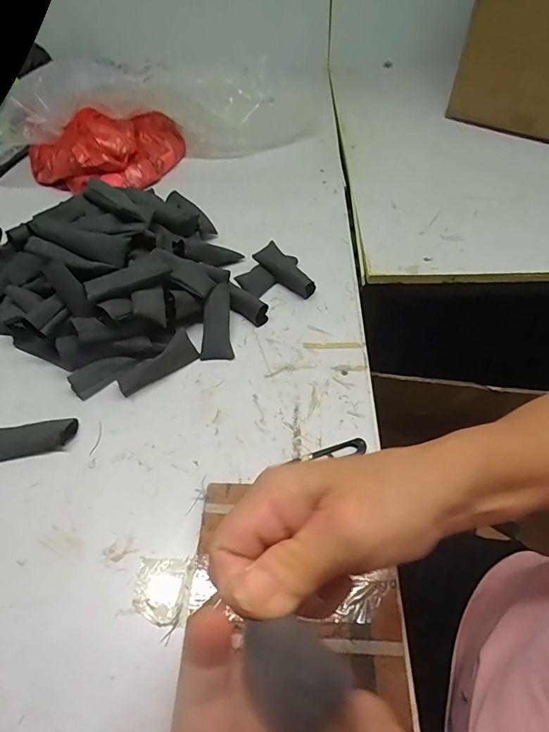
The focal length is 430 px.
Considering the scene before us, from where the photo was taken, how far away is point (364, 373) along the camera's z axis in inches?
20.94

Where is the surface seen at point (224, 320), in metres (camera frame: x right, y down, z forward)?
(-0.066, -0.060, 0.570)

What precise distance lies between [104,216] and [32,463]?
0.328 m

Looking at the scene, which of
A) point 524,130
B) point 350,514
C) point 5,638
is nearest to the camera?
point 350,514

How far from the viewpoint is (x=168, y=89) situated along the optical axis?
0.778 meters

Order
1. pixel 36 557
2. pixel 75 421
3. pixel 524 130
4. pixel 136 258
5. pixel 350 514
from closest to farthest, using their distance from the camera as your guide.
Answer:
pixel 350 514 → pixel 36 557 → pixel 75 421 → pixel 136 258 → pixel 524 130

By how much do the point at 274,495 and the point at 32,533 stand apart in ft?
1.183

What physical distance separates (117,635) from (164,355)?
29.6 cm

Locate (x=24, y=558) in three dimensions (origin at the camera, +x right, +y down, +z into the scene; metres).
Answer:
(-0.238, 0.183, 0.409)

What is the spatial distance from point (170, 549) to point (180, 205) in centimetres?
53.9

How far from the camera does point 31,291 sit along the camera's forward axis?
563 mm

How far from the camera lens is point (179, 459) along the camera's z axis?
468 millimetres

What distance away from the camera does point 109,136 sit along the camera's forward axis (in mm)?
782

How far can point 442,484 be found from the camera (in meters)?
0.190

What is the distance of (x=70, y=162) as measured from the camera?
2.568 feet

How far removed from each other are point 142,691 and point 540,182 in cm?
101.3

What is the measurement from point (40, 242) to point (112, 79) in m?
0.433

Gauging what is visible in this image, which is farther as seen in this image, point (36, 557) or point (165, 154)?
point (165, 154)

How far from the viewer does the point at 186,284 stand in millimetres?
558

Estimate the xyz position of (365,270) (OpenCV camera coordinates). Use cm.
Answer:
(13.9, -14.6, 65.5)

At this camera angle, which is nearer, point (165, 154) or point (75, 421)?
point (75, 421)

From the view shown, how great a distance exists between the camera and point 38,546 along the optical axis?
0.415m

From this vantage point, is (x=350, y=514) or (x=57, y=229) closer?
(x=350, y=514)
